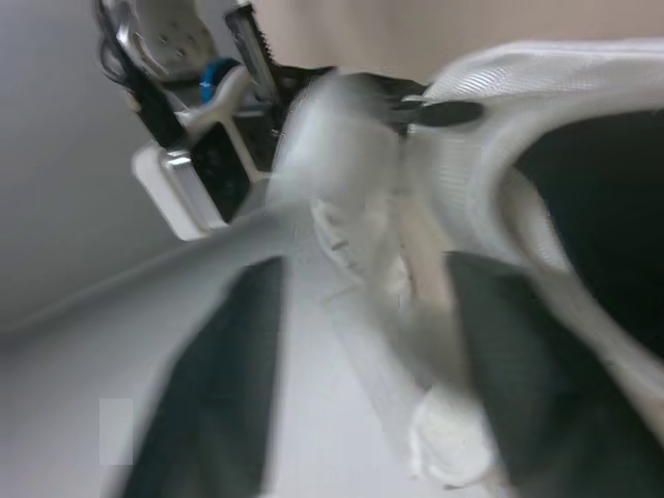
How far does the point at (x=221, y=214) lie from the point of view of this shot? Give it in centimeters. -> approx. 18.4 cm
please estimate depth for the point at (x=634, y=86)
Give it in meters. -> approx. 0.103 m
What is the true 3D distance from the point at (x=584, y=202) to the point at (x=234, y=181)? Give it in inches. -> approx. 5.7 in
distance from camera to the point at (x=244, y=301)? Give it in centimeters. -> approx. 7.8 cm
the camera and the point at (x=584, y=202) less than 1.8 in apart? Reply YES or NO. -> NO
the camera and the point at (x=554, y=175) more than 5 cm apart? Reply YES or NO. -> YES
